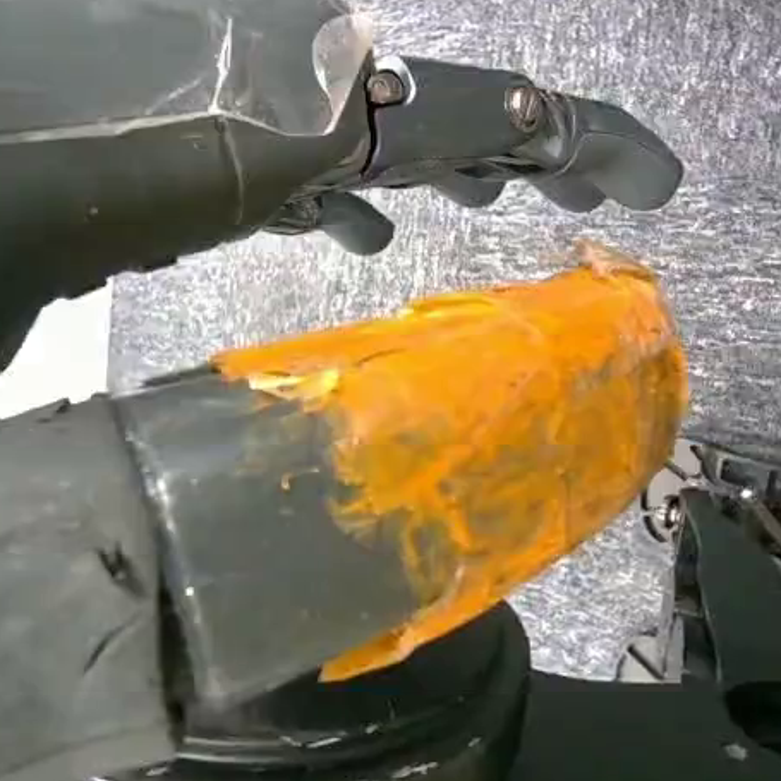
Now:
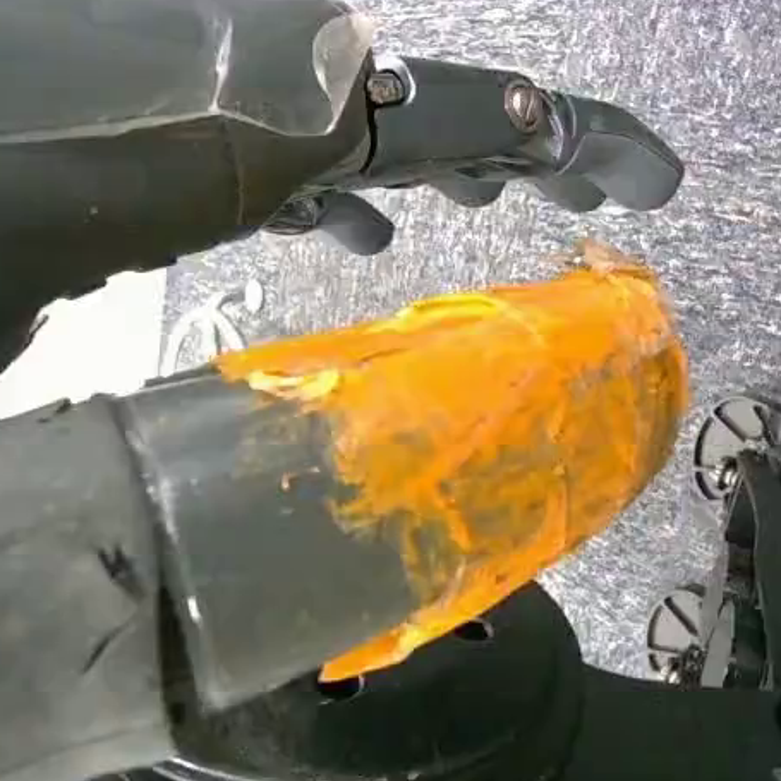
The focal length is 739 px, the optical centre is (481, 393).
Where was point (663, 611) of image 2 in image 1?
[626, 660]
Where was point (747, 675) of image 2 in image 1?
[699, 680]
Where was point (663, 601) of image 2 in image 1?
[626, 650]
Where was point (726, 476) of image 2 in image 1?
[671, 514]
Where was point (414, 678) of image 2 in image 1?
hidden
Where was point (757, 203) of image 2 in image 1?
[671, 257]
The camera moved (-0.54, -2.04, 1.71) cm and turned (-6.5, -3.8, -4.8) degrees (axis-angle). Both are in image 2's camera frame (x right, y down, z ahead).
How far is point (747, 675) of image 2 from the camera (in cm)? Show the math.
Same point in image 1: (699, 680)
Lens distortion: small
Corrected for the turn = (699, 680) rotated by (6.5, 3.8, 4.8) degrees = (723, 611)
Disparity in y = 611 - 675 = -64 px
Pixels from centre = 611 - 393 = 218 px
Depth = (focal length × move down - pixels from centre × move ahead) / disparity = (739 × (-2.04) - 218 × 1.71) / (-64) = (-1507.56 - 372.78) / (-64) = -1880.34 / (-64) = 29.4 cm
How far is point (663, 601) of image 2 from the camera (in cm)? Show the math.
Same point in image 1: (626, 650)
Lens distortion: small
Corrected for the turn = (626, 650) rotated by (6.5, 3.8, 4.8) degrees = (654, 575)
Disparity in y = 575 - 601 = -26 px
Pixels from centre = 575 - 393 = 182 px
Depth = (focal length × move down - pixels from centre × move ahead) / disparity = (739 × (-2.04) - 182 × 1.71) / (-26) = (-1507.56 - 311.22) / (-26) = -1818.78 / (-26) = 70.0 cm
